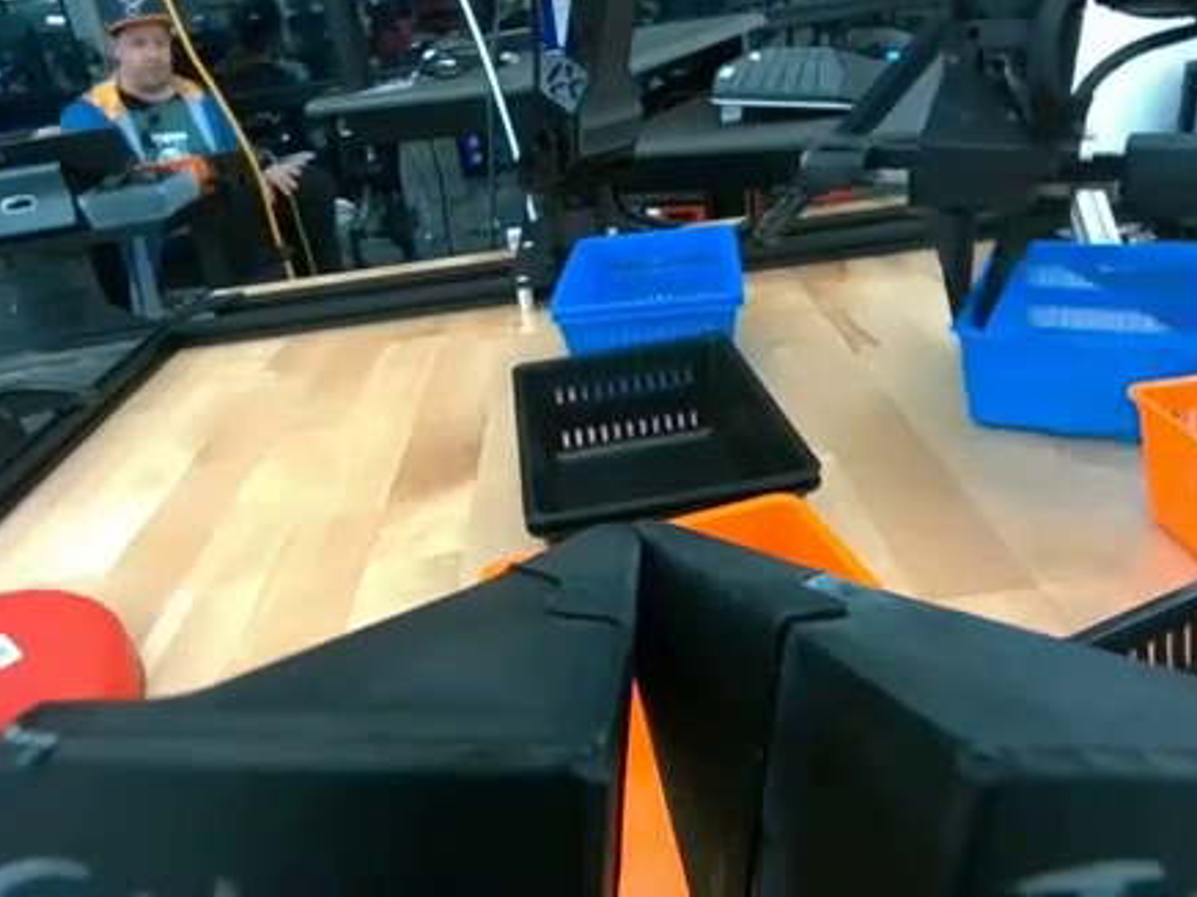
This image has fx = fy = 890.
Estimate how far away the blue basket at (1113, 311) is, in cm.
47.8
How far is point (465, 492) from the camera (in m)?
0.508
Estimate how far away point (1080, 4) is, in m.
0.387
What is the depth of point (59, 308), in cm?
351.4
